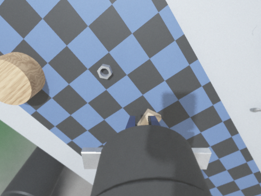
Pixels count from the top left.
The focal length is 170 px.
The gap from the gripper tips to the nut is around 8 cm.
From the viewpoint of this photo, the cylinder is 19 cm away.
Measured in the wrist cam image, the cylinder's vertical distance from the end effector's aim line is 3 cm up.
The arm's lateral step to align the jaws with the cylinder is 15 cm to the left.
